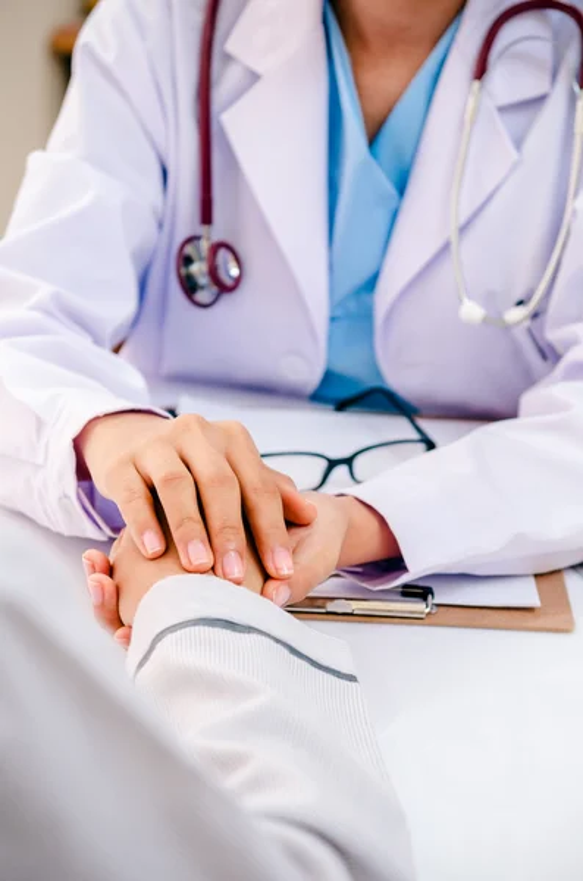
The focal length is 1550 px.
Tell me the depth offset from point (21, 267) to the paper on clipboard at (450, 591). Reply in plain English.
Close to -19.6 cm.

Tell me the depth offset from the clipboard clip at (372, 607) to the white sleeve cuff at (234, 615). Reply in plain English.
Close to -18.9 cm.

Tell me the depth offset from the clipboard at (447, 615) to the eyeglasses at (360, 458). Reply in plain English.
Close to 20.1 cm.

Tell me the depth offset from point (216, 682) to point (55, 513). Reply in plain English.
Close to 29.4 cm.

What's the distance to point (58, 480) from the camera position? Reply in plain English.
It's 96.4 cm away.

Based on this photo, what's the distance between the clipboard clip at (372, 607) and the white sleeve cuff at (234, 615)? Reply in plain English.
approx 20.3 cm

